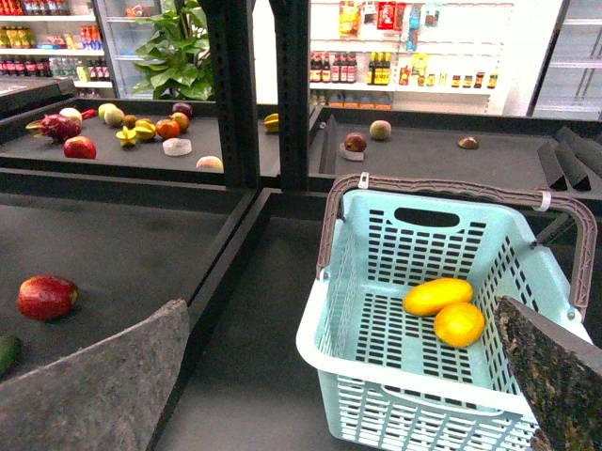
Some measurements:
Input: Okay, pixel 109,109 versus the basket at 357,371: which one's closer to the camera? Answer in a sentence.
Output: The closer one is the basket at 357,371.
